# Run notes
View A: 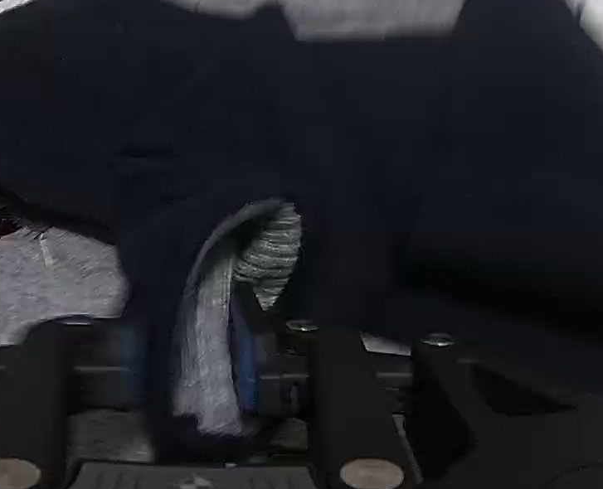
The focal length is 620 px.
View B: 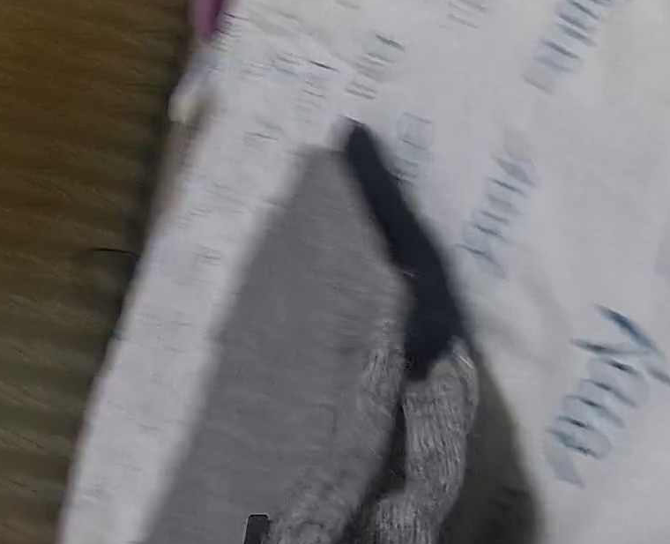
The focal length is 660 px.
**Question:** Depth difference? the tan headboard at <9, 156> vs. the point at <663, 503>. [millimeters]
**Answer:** 1018 mm

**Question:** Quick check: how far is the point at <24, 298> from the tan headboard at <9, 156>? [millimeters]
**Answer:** 282 mm

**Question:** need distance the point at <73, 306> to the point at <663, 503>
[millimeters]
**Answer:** 1125 mm

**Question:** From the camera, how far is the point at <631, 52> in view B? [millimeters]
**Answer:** 131 mm

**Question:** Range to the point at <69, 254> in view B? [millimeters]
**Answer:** 1119 mm

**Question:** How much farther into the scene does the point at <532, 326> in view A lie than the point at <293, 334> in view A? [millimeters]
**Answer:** 45 mm

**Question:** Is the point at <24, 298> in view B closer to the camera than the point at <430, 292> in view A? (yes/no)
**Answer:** no

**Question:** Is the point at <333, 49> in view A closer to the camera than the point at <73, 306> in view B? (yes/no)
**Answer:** yes

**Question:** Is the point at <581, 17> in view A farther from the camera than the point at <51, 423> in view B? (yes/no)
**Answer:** no

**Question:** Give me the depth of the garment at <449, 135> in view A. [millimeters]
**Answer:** 170 mm

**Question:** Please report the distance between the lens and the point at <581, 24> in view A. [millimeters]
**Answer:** 200 mm

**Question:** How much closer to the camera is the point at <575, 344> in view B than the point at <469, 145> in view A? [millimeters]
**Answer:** 37 mm

